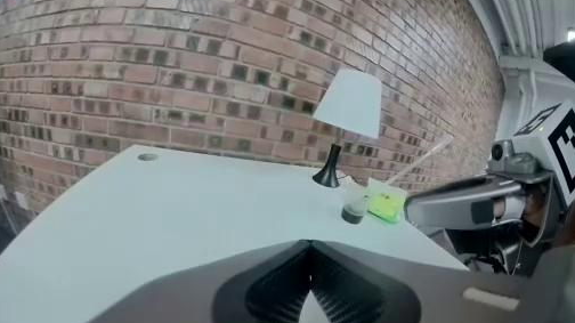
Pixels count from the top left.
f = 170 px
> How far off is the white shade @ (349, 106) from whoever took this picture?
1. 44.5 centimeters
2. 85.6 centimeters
1
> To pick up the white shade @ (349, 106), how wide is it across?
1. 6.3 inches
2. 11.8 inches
1
